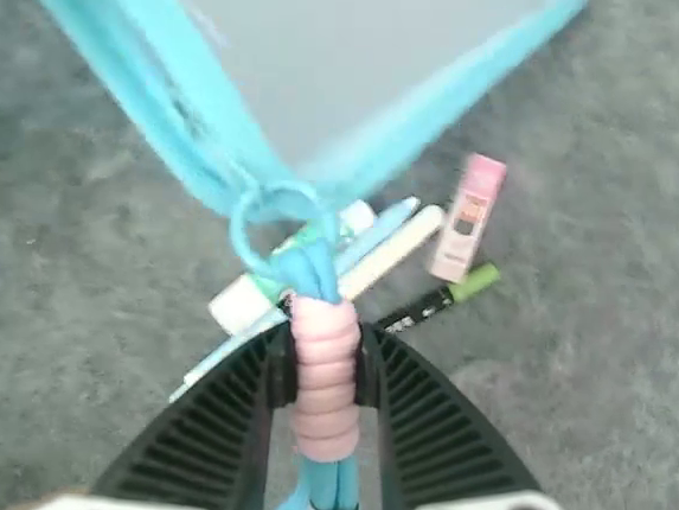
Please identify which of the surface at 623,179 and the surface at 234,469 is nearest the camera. surface at 234,469
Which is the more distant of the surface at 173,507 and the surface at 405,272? surface at 405,272
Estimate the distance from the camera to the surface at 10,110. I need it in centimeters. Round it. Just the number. 23
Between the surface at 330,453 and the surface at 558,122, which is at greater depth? surface at 558,122
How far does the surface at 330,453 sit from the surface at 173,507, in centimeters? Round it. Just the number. 6
